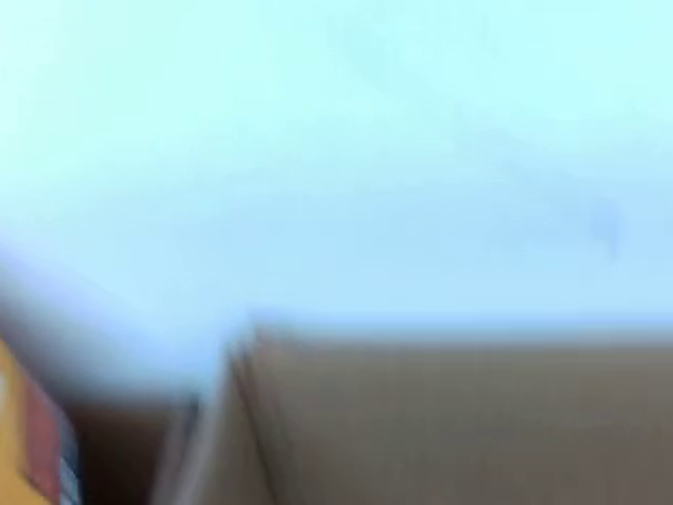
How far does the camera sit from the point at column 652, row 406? about 400 millimetres
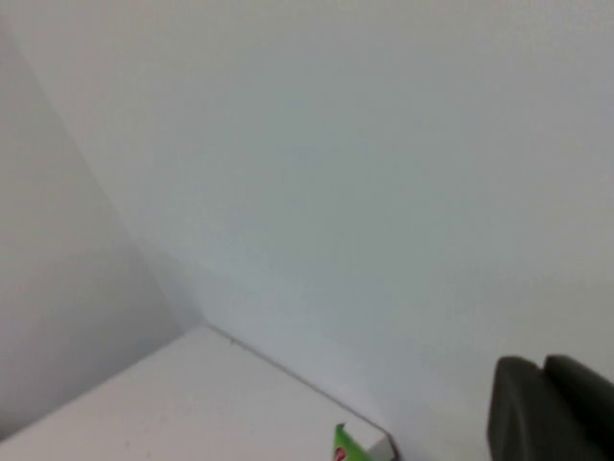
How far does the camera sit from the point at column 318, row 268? about 606 millimetres
